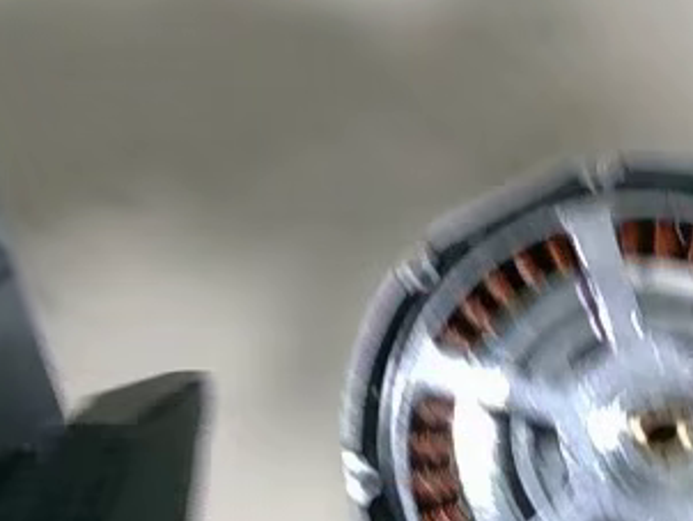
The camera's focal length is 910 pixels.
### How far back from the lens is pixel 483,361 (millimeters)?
Around 143 millimeters.

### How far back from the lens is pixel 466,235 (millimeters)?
Around 150 millimeters.

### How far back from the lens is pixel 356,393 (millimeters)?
Around 149 millimeters.

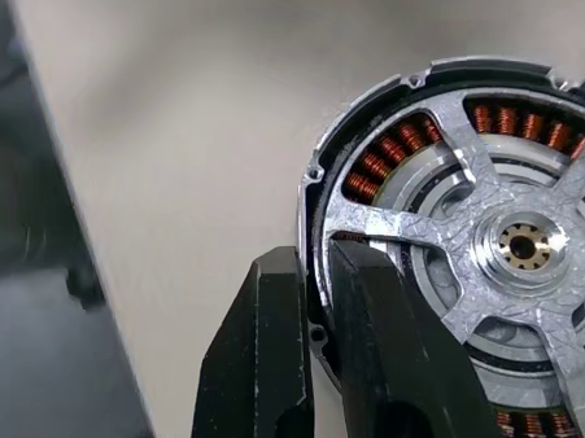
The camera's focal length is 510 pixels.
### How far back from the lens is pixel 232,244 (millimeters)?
Around 136 millimeters.

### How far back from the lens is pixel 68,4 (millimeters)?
Around 148 millimeters.

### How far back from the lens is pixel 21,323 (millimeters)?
Around 785 millimeters.

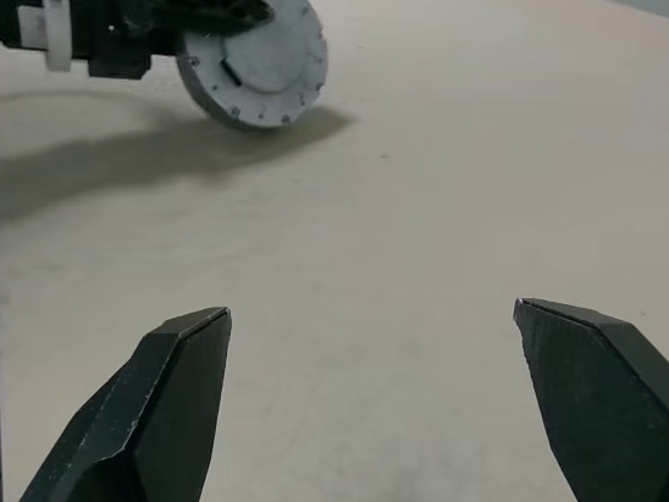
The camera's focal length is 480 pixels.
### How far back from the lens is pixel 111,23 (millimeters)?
Around 232 millimeters.

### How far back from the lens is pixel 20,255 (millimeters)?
Around 216 millimeters.

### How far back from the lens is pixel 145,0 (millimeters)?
Around 233 millimeters.

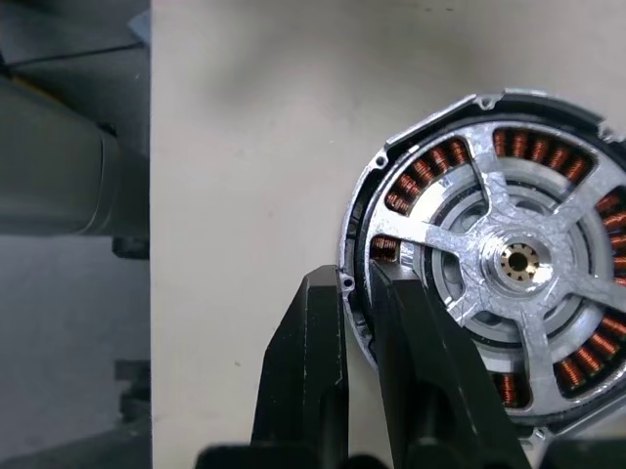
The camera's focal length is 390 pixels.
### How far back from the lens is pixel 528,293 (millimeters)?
Around 103 millimeters.

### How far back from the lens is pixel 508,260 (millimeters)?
Around 104 millimeters.

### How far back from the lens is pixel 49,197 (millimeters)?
Around 234 millimeters.

